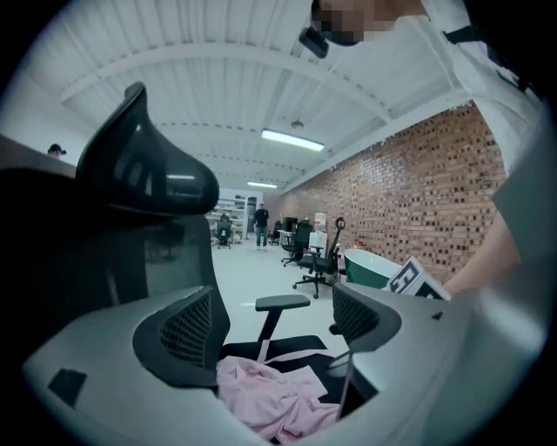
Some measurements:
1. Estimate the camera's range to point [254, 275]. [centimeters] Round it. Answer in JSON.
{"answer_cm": 234}
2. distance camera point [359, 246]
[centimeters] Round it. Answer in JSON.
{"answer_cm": 194}
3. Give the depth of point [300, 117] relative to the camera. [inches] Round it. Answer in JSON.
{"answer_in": 79}
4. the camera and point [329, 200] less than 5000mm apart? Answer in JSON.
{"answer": true}
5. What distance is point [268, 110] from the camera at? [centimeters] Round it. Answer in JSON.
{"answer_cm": 189}
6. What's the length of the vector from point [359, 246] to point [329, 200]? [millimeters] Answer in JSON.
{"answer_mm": 1424}
